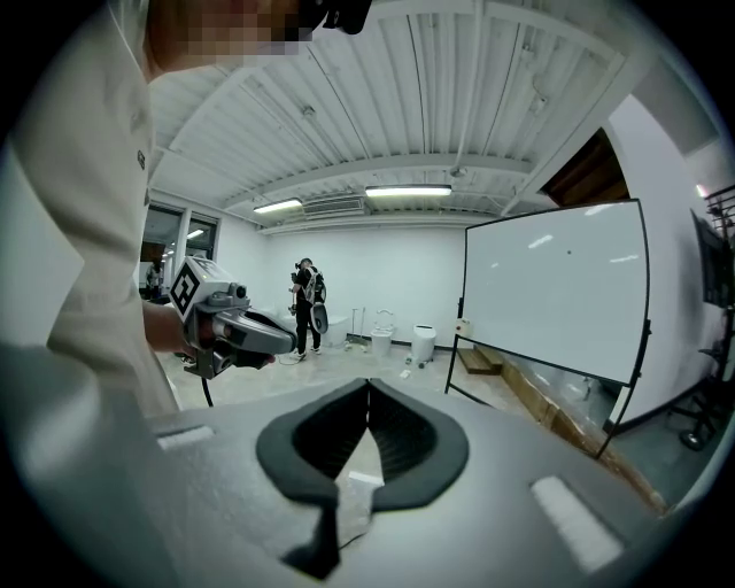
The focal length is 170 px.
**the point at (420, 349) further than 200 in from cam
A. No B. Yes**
A

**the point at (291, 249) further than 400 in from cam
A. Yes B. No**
B

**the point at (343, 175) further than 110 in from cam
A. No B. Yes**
A

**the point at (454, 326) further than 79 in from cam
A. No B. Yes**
B

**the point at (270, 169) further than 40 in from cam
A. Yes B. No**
A

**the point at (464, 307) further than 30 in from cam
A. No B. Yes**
B

